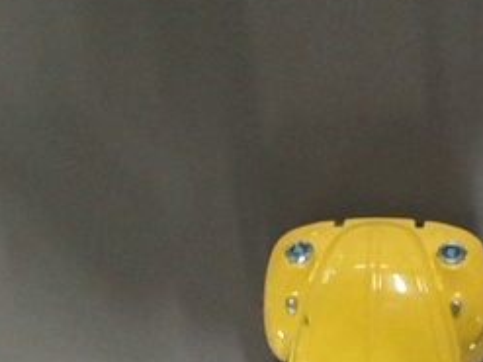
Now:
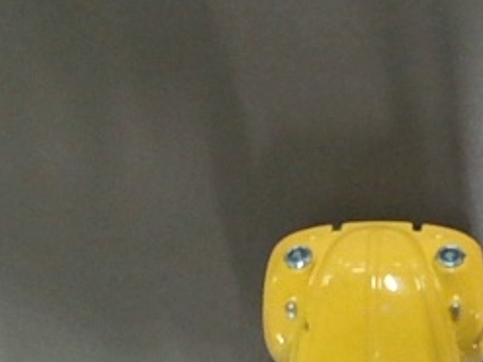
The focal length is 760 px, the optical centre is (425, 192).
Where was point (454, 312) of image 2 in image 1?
moved
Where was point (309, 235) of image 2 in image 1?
moved
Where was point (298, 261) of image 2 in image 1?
moved
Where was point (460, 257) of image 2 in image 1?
moved
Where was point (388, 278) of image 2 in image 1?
moved
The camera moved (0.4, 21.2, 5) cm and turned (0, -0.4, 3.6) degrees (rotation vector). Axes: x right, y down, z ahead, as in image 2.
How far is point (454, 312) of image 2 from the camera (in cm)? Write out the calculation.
Same point in image 1: it moved, so can't triangulate
Depth by eye ≈ 14.6 cm
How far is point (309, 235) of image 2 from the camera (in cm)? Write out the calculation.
Same point in image 1: it moved, so can't triangulate
Depth by eye ≈ 14.9 cm
